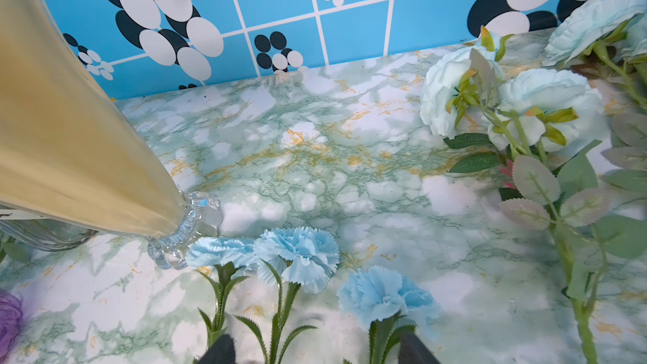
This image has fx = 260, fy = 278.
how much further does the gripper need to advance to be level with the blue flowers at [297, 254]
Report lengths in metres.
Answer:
0.101 metres
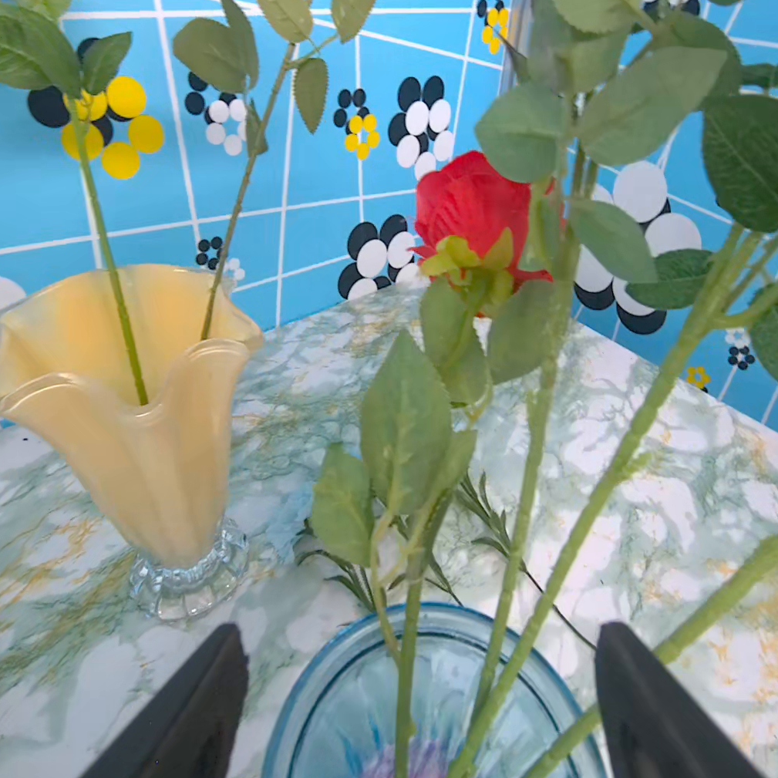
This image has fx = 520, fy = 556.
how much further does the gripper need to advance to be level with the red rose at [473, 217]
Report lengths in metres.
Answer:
0.166 metres
